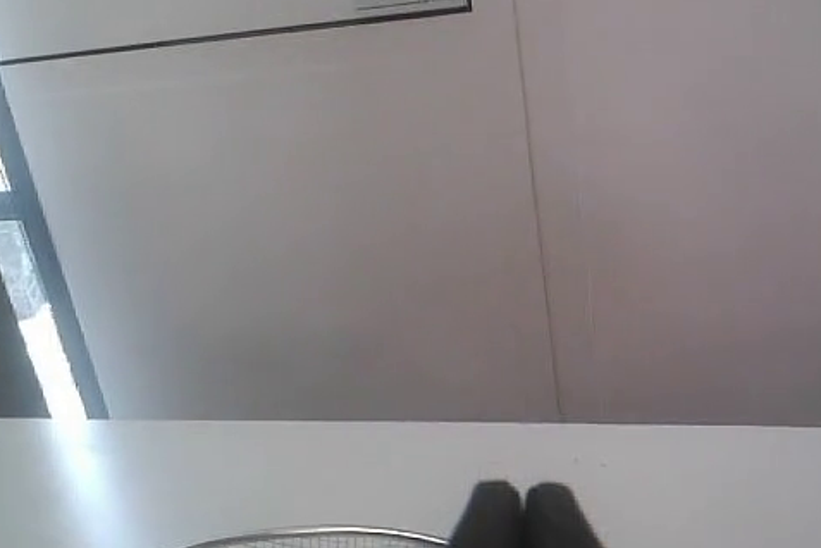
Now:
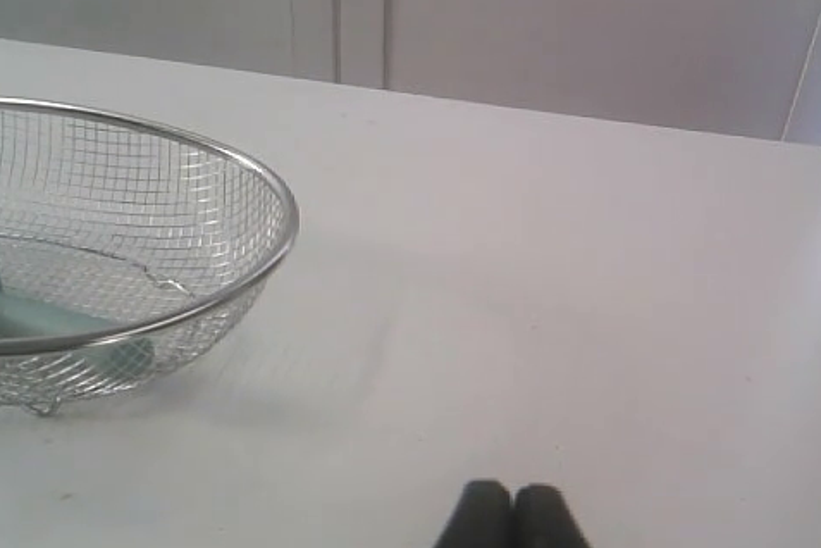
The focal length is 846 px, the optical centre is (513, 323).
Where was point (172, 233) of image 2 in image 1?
out of view
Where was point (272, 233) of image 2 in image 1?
out of view
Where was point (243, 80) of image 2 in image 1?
[487, 426]
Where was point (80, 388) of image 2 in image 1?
out of view
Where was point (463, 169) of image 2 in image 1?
[693, 514]
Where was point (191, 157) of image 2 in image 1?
out of view
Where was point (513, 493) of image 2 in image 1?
on the gripper
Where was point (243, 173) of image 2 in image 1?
out of view
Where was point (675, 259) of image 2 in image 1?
out of view
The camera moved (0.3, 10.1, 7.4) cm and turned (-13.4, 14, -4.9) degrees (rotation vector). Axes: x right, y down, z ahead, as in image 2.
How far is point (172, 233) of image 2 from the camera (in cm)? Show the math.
Same point in image 1: out of view, so can't triangulate
Depth ≈ 43.7 cm
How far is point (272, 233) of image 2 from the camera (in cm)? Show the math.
Same point in image 1: out of view, so can't triangulate
Depth ≈ 38.6 cm
